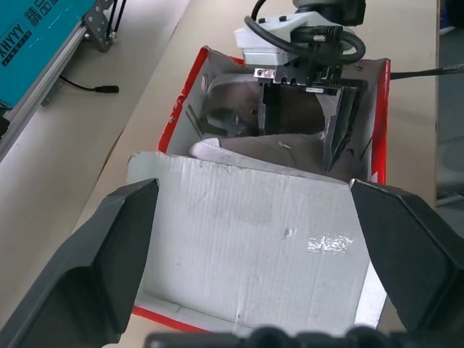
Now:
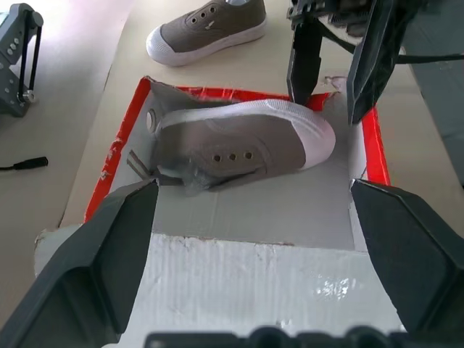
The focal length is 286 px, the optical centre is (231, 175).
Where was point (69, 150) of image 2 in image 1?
[135, 84]
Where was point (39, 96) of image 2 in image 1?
[120, 38]
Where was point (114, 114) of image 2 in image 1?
[174, 62]
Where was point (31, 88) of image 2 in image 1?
[115, 31]
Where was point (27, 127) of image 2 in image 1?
[108, 61]
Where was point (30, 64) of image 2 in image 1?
[118, 11]
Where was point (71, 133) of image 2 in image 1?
[139, 71]
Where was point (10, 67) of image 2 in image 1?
[104, 11]
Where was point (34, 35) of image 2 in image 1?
out of view
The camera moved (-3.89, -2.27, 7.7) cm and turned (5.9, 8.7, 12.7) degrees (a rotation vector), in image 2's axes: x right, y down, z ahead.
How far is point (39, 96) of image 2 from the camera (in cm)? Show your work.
In image 1: (120, 38)
Lens distortion: small
With the camera's turn undone = (120, 38) rotated by (-5.9, -8.7, -12.7) degrees = (46, 96)
Parallax in x = 46 - 39 = 7 px, too small to triangulate
Depth by eye ≈ 37.8 cm
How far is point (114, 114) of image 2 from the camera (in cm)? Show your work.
In image 1: (174, 62)
Lens distortion: small
With the camera's turn undone = (174, 62) rotated by (-5.9, -8.7, -12.7) degrees = (109, 110)
Parallax in x = 109 - 114 = -5 px, too small to triangulate
Depth by eye ≈ 34.8 cm
